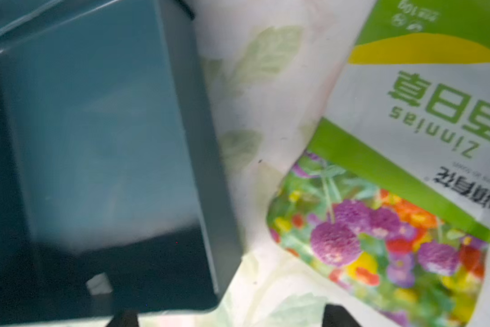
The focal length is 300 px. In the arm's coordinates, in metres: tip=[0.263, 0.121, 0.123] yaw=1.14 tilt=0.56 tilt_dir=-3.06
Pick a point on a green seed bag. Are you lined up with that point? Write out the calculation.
Green seed bag: at (480, 72)
Going straight down, the gripper lands at: (272, 232)
Gap right in the picture ≈ 0.114 m
Gap up in the picture ≈ 0.091 m
Picture right, in the arm's axes = (cos(yaw), sin(yaw)) = (cos(1.14), sin(1.14)) = (0.418, 0.909)
Picture up, in the arm's axes = (-sin(yaw), cos(yaw)) = (-0.909, 0.418)
Move = gap right × picture right + gap up × picture up = 0.114 × (0.418, 0.909) + 0.091 × (-0.909, 0.418) = (-0.035, 0.142) m
Goal = tip + move = (0.263, 0.121) + (-0.035, 0.142) = (0.228, 0.263) m
Distance to move = √((-0.035)² + 0.142²) = 0.146 m
Lined up (within 0.02 m)? 0.146 ≥ 0.02, so no
